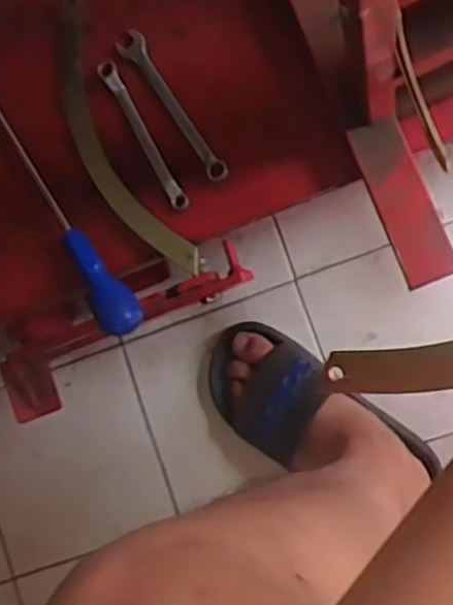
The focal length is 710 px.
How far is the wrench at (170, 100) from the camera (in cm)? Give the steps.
Edge pixels: (126, 32), (224, 179)
Actual size across the view: about 14.1 cm
Size in pixels = sqrt((224 - 126)^2 + (179 - 32)^2) = 177 px
Distance from the camera = focal length * actual size / size in pixels = 710 * 14.1 / 177 = 56.6 cm
